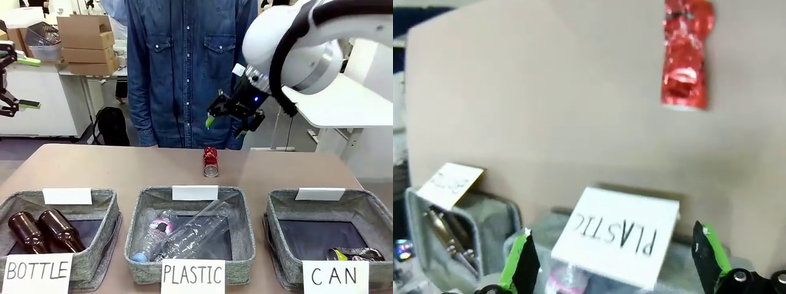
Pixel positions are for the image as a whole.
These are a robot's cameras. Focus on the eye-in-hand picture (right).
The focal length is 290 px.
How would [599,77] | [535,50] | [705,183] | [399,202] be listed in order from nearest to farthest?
[705,183], [599,77], [535,50], [399,202]

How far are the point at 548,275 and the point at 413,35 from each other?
0.640 meters

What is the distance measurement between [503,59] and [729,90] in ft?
1.131

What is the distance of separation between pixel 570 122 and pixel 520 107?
98 mm

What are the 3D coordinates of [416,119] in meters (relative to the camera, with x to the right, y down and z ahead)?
(-0.422, -0.075, 0.628)

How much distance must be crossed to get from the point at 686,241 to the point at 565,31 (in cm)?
32.6

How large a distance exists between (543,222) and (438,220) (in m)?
0.296

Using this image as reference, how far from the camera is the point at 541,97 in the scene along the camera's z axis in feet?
1.390

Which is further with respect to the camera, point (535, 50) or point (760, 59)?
point (535, 50)

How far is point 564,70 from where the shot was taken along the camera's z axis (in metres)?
0.398

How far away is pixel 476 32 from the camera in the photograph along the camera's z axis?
1.577 feet

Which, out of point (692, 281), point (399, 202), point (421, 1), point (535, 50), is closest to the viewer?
point (692, 281)

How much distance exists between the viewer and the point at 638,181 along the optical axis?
1.201 feet

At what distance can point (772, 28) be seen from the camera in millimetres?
257

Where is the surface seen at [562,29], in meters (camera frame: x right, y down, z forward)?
(-0.039, -0.165, 0.390)

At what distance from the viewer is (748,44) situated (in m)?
0.274

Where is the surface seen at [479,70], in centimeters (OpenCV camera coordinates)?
(-19.6, -13.9, 48.5)

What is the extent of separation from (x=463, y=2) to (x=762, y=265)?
80.46 inches

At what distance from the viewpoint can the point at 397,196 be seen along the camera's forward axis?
1.438 meters

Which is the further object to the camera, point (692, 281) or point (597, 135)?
point (597, 135)

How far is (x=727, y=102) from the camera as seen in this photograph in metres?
0.297

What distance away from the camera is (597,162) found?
0.393 m

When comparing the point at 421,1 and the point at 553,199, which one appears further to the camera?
the point at 421,1
